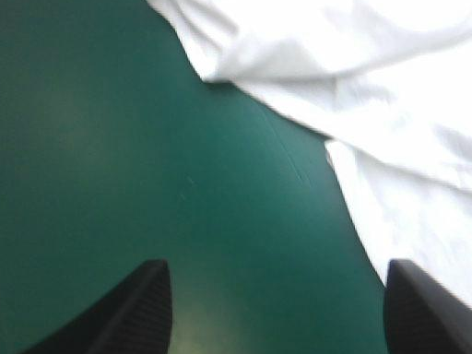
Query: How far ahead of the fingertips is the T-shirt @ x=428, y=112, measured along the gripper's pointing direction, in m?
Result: Approximately 0.207 meters.
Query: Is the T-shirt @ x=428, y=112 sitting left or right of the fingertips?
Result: I'm going with right.
